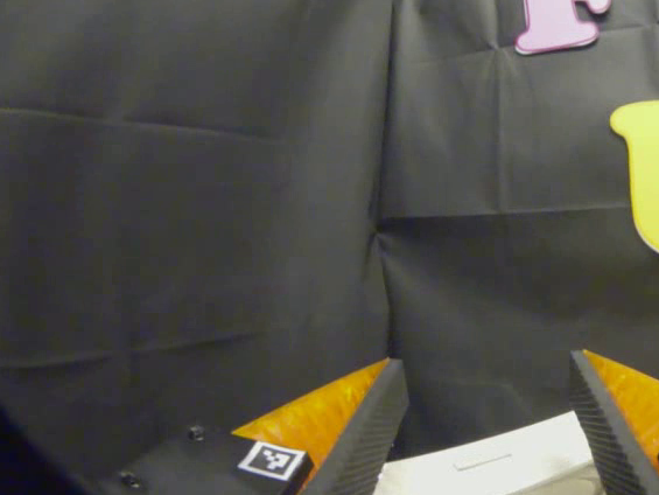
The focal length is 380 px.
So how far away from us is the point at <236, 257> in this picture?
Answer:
0.700 meters
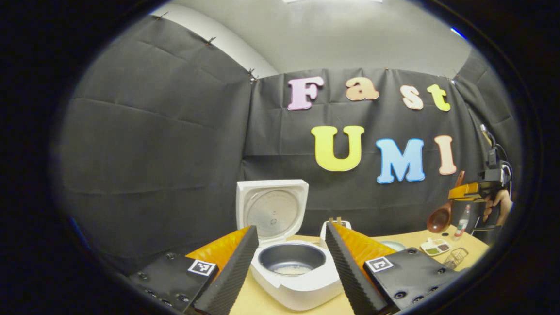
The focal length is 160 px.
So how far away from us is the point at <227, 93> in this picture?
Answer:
1.088 meters
